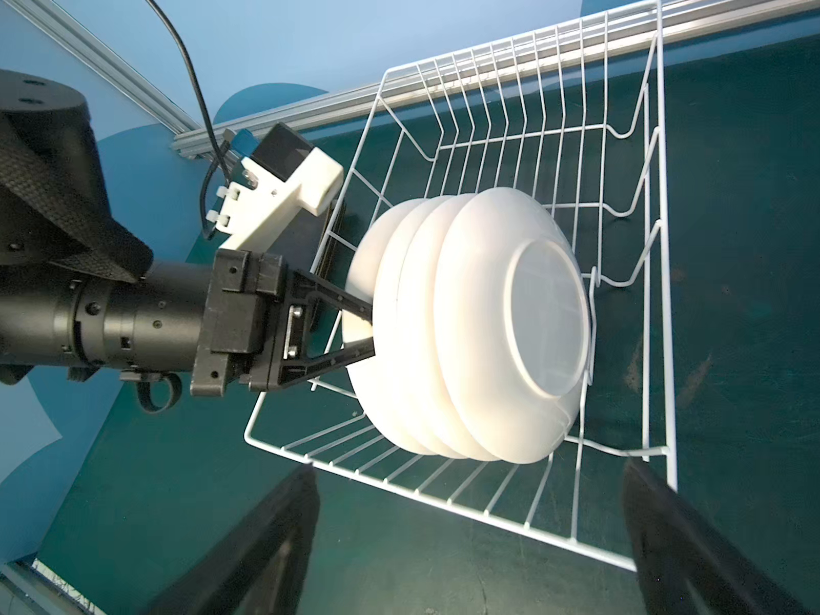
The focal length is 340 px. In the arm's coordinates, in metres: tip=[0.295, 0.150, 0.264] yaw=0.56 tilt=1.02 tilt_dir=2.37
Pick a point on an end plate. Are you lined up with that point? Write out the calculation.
End plate: at (362, 255)
Where the gripper would land if lowered straight down: (563, 480)
Gap right in the image ≈ -0.101 m
Gap up in the image ≈ 0.133 m
Image right, in the arm's axes = (cos(yaw), sin(yaw)) = (cos(0.56), sin(0.56)) = (0.847, 0.531)
Image up, in the arm's axes = (-sin(yaw), cos(yaw)) = (-0.531, 0.847)
Move = gap right × image right + gap up × image up = -0.101 × (0.847, 0.531) + 0.133 × (-0.531, 0.847) = (-0.156, 0.059) m
New position = tip + move = (0.295, 0.150) + (-0.156, 0.059) = (0.139, 0.209) m
Distance to move = √((-0.156)² + 0.059²) = 0.167 m
Lined up (within 0.02 m)? 0.167 ≥ 0.02, so no
